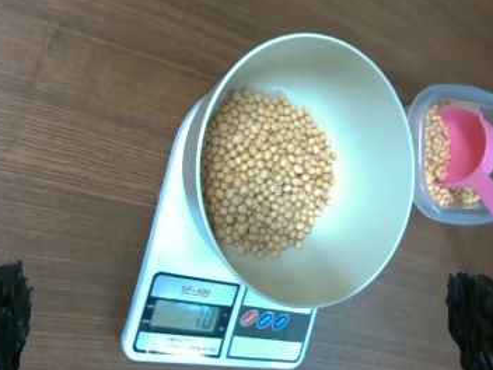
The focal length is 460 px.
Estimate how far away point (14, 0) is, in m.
0.297
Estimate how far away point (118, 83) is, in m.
0.326
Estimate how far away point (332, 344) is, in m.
0.402
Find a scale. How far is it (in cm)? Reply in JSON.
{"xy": [200, 321], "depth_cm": 32.5}
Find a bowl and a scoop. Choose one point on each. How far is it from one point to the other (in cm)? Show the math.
Bowl: pixel (303, 65), depth ≈ 31.4 cm
Scoop: pixel (475, 152), depth ≈ 38.9 cm
Difference in the image plane ≈ 16.9 cm
Depth difference = 38.9 - 31.4 = 7.5 cm
Total distance = √(difference in the image plane² + depth difference²) = √(16.9² + 7.5²) = 18.5 cm
